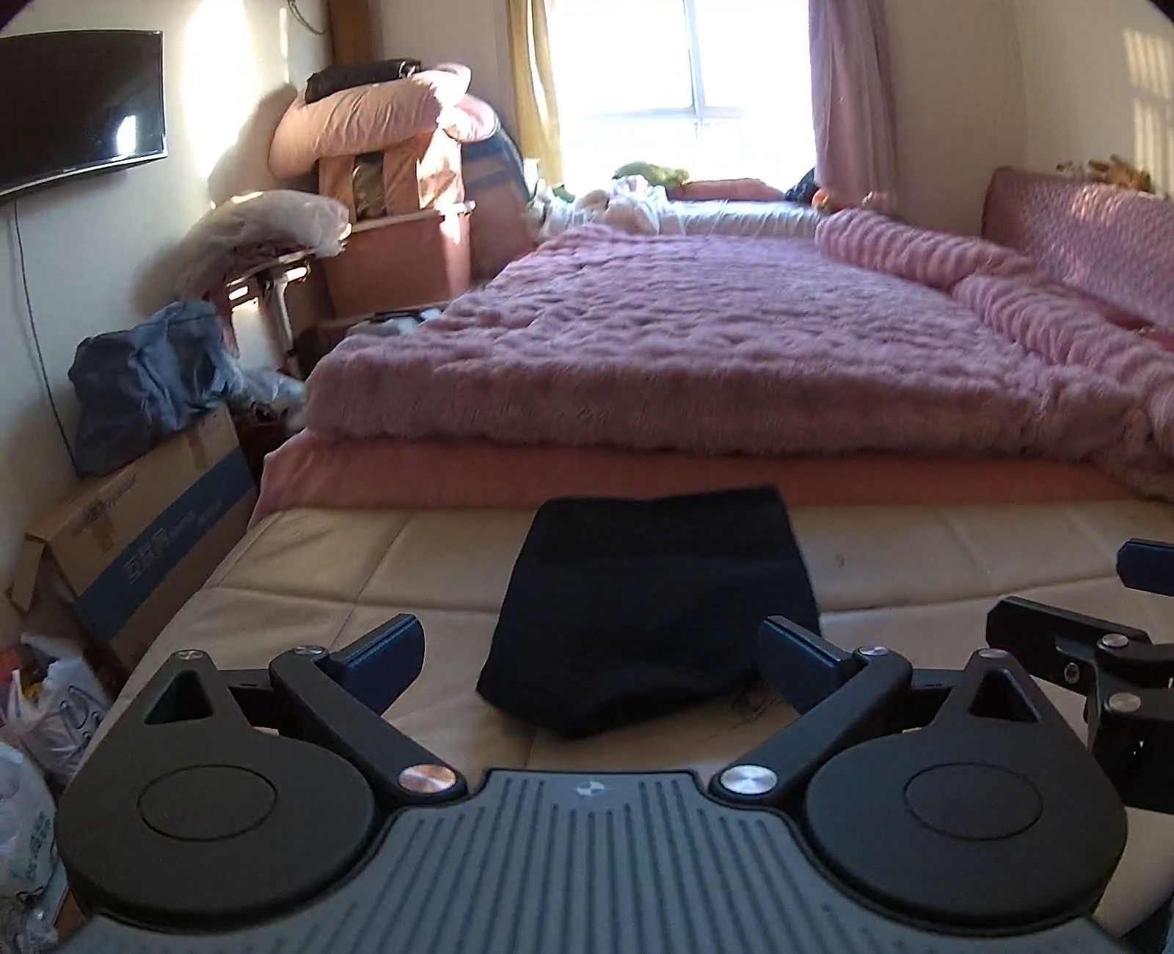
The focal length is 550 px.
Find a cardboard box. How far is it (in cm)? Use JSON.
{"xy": [139, 536], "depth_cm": 96.7}
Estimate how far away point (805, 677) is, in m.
0.108
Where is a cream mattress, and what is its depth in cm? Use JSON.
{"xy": [954, 558], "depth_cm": 45.4}
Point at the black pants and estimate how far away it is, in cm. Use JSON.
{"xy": [653, 609], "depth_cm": 40.9}
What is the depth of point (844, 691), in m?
0.080
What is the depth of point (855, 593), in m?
0.437
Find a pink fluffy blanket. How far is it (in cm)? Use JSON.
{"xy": [734, 345], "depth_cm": 69.8}
